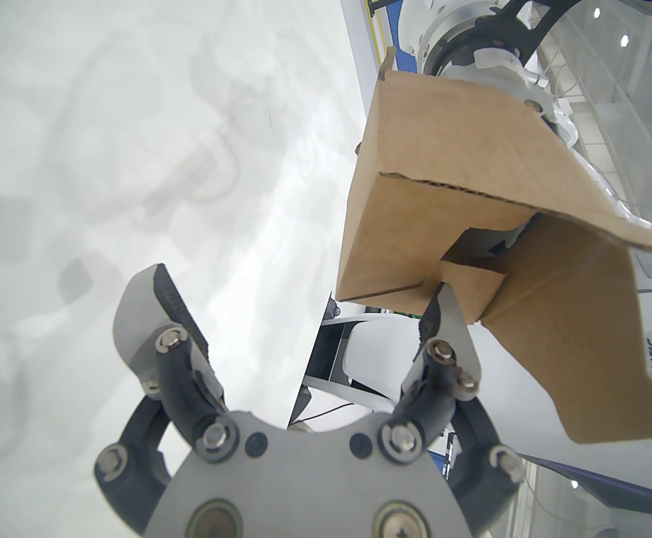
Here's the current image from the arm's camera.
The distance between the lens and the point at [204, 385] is 3.0in.
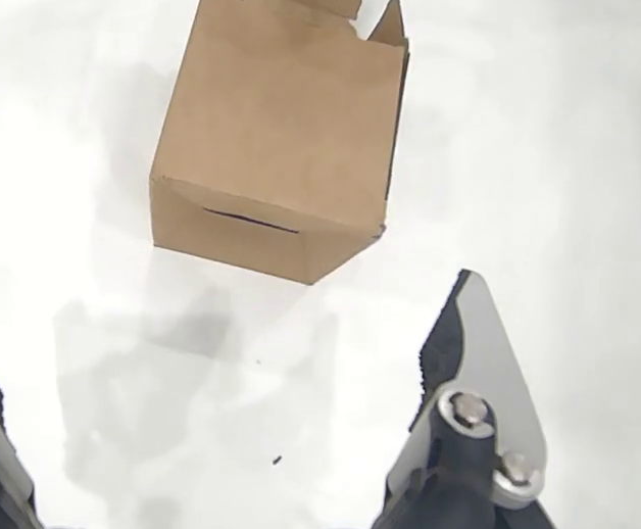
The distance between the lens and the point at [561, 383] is 10.9in.
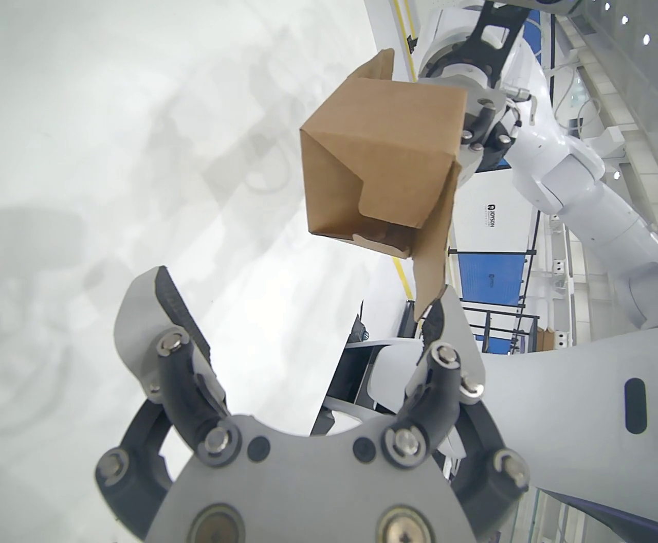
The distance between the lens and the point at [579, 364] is 13.5in.
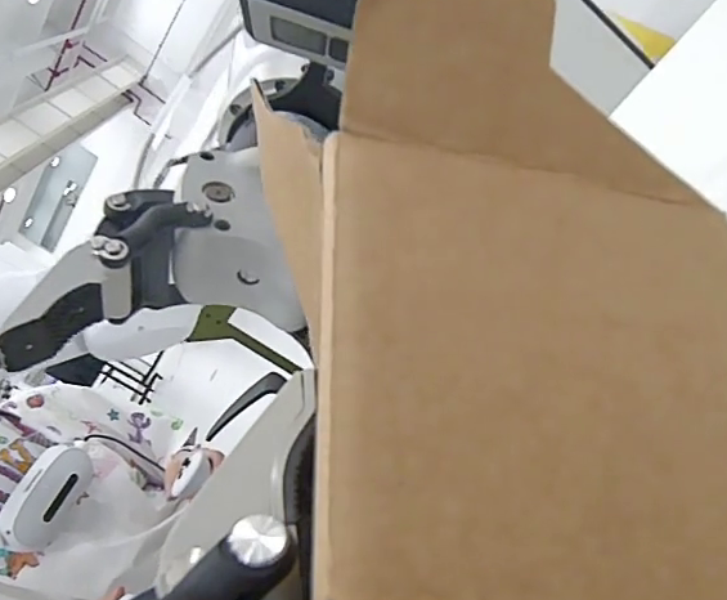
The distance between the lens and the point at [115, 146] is 250.0in.
